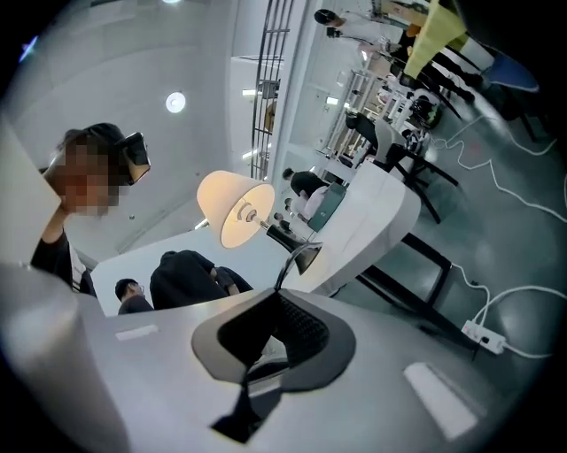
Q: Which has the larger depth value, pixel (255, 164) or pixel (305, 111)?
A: pixel (255, 164)
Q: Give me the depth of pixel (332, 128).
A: 2.69 m
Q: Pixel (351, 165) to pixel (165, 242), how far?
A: 4.33 m
